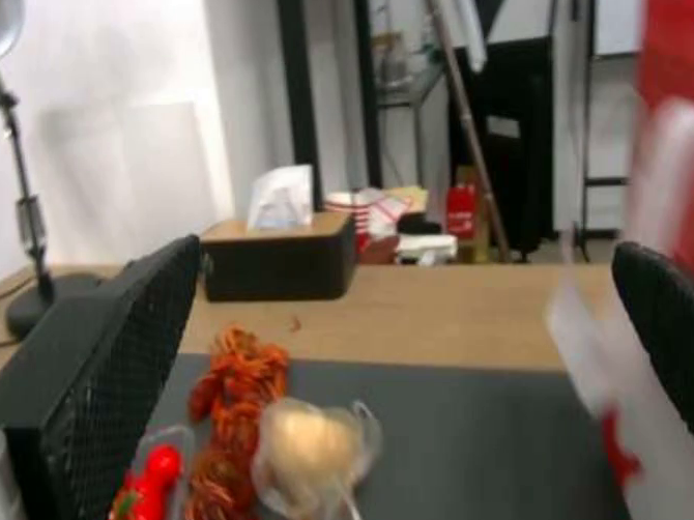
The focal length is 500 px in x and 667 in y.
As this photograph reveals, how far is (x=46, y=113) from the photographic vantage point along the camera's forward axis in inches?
31.04

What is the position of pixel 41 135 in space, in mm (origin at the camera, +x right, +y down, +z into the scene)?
(-483, -149, 801)

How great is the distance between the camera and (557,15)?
2226 mm

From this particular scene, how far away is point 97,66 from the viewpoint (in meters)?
0.74

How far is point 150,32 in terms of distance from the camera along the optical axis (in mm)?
716

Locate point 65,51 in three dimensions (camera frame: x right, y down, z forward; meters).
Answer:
(-0.420, -0.234, 0.750)

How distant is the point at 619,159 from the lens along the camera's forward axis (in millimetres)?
2396

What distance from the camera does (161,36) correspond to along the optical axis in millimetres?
719

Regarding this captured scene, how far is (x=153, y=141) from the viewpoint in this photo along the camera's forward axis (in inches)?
29.79

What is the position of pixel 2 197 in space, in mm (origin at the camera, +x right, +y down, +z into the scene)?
(-578, -80, 854)

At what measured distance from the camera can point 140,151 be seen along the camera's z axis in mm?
764

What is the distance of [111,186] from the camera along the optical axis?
0.79 meters
